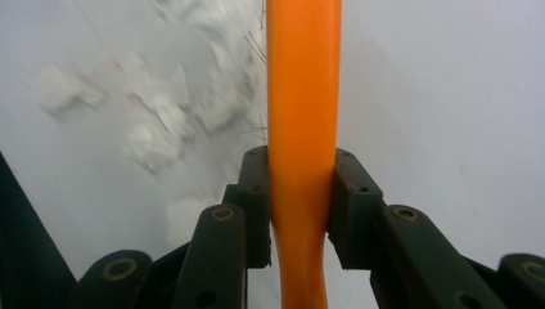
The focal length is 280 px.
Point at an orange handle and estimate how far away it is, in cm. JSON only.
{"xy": [303, 21], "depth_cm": 7.8}
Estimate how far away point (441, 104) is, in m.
0.233
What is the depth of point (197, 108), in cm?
22.2
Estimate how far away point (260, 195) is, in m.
0.076
